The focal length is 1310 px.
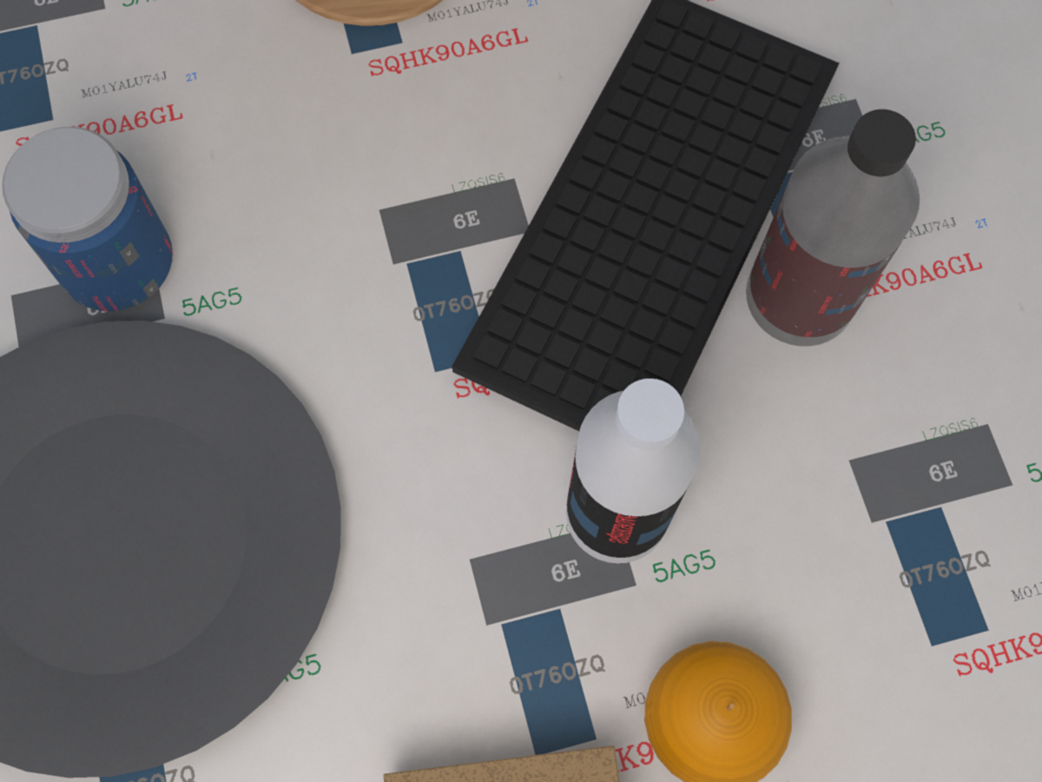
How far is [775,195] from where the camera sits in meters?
0.819

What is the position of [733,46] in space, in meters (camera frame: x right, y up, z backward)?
(0.138, 0.224, -0.850)

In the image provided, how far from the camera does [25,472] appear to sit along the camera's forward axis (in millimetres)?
762

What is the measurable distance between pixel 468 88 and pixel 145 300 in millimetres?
249

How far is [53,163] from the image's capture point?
2.340 feet

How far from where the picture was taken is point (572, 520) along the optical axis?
2.400 ft

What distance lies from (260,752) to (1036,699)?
43.1 cm

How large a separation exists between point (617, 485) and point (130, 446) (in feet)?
1.025

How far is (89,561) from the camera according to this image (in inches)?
29.33

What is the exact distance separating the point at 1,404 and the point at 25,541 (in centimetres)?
8.4

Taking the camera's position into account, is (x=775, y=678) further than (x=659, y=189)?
No

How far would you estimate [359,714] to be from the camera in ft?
2.369

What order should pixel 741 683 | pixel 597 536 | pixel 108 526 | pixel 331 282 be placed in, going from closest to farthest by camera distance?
1. pixel 741 683
2. pixel 597 536
3. pixel 108 526
4. pixel 331 282

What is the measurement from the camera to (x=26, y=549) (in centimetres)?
74.7

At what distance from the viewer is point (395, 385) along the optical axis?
2.582 ft

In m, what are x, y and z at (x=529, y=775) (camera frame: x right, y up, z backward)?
(0.004, -0.195, -0.661)

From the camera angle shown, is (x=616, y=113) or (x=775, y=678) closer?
(x=775, y=678)
